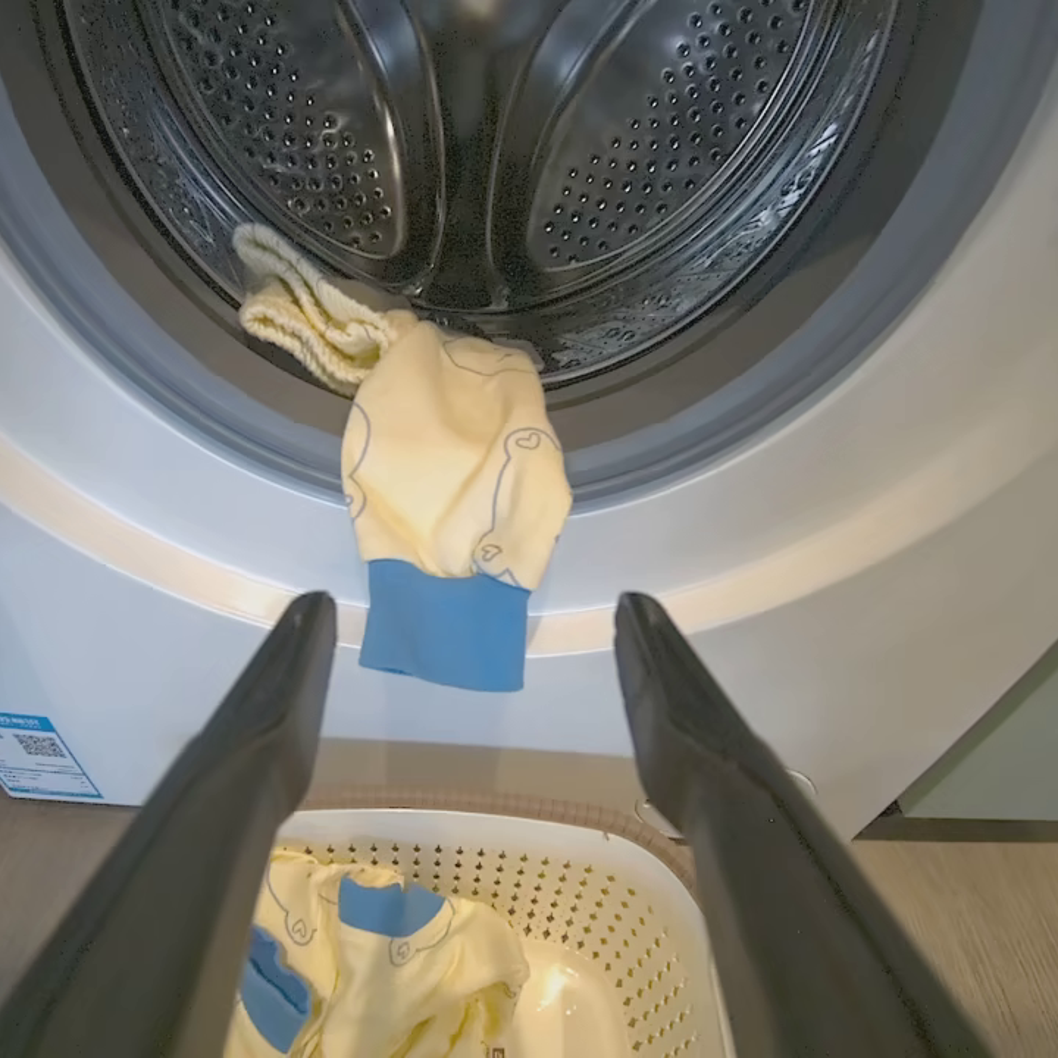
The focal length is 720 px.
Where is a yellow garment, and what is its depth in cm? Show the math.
Position in the image: (406, 960)
Edges: (277, 957), (514, 998)
Apparent span = √((514 − 277)² + (998 − 957)²) = 241 px
Real span ≈ 13.7 cm
Distance from the camera = focal length × real span ÷ apparent span = 720 × 13.7 ÷ 241 = 40.9 cm
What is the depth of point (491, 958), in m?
0.40
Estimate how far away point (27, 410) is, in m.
0.29
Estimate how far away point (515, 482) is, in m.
0.28
